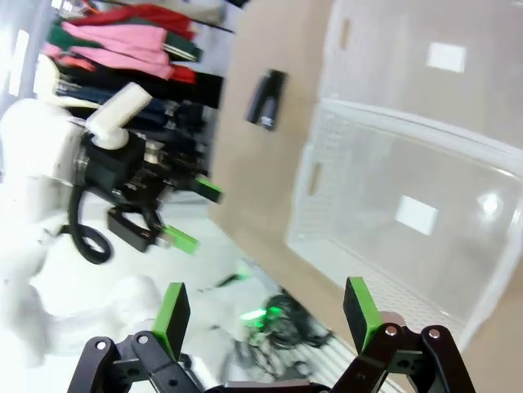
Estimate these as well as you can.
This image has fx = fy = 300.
The width of the stapler is 52 millimeters.
